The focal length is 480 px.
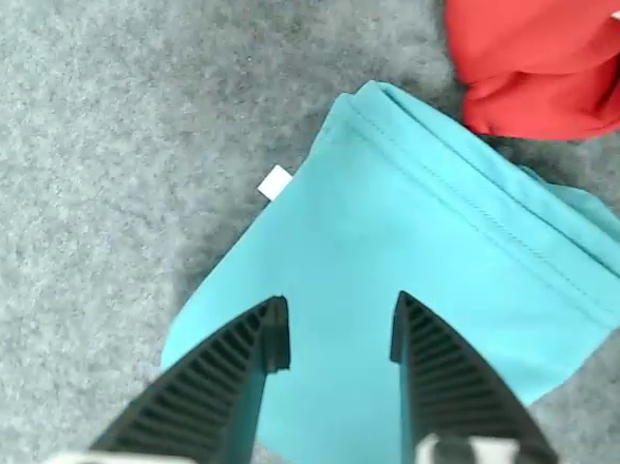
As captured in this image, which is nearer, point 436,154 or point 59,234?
point 436,154

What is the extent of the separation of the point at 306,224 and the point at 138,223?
0.09m

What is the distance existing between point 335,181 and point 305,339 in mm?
70

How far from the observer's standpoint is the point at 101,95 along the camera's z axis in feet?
0.76

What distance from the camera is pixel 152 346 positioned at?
0.797 ft

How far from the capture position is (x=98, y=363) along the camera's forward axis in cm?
24.7

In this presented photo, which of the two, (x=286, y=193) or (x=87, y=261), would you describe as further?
(x=87, y=261)

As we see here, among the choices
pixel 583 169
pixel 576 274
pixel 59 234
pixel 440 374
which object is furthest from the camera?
pixel 59 234

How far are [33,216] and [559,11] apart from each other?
246 mm

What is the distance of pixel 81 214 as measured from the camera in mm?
239

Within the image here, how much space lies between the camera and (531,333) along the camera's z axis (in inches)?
7.40

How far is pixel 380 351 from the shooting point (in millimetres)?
207

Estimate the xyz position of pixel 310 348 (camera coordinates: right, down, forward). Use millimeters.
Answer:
(0, 52, 210)

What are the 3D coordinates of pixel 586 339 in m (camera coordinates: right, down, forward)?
(0.105, 0.041, 0.181)

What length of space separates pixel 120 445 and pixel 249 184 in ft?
0.53

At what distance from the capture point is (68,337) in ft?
0.81

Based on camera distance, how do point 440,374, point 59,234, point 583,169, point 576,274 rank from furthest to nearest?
point 59,234 → point 583,169 → point 576,274 → point 440,374

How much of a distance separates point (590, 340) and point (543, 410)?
0.217ft

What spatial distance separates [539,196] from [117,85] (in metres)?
0.19

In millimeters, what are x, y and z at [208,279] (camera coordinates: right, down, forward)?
(-43, 21, 205)

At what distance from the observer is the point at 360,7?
0.21 metres

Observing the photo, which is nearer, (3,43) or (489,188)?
(489,188)

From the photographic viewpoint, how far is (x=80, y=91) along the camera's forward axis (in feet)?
0.76
